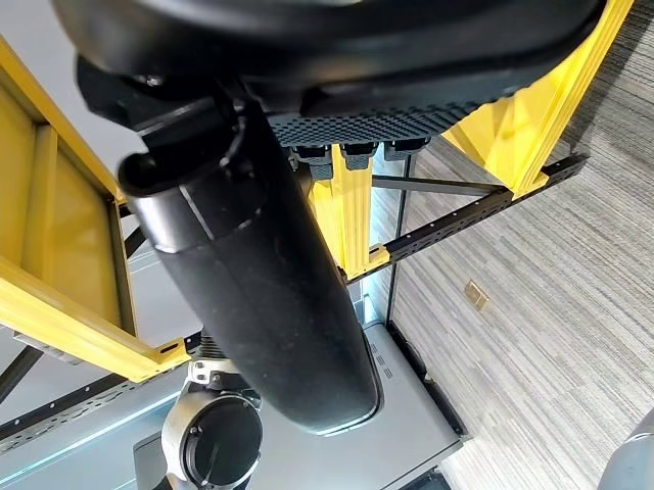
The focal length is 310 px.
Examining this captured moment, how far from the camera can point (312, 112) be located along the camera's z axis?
2.43 inches

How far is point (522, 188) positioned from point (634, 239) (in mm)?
249

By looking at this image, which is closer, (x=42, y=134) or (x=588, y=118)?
(x=42, y=134)

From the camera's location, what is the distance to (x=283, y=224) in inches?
2.43

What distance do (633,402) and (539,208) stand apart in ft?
1.712

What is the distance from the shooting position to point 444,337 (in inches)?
60.65

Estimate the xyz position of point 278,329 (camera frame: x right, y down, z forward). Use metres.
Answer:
(-0.011, 0.018, 0.072)

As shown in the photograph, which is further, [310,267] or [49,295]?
[49,295]

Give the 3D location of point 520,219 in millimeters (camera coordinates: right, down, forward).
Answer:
(529, -94, 835)

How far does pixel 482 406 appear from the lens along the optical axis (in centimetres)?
144.0

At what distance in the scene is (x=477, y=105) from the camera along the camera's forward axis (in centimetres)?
6.4

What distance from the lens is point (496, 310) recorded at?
1.089 m

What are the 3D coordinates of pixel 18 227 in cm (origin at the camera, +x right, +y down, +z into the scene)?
(-33.8, -3.0, 33.7)

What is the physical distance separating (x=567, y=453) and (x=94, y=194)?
5.044 ft

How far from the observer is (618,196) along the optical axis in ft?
1.941

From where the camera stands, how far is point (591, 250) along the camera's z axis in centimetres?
68.9

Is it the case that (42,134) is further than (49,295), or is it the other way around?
(42,134)

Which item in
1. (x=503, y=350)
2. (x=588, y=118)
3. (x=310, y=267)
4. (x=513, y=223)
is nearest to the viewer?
(x=310, y=267)

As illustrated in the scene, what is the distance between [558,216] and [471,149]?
0.956 feet

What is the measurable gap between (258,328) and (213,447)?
27.3cm

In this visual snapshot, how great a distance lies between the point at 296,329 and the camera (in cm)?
7.4

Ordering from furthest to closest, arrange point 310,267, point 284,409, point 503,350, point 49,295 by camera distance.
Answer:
1. point 503,350
2. point 49,295
3. point 284,409
4. point 310,267

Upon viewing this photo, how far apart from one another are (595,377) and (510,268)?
34.6 cm
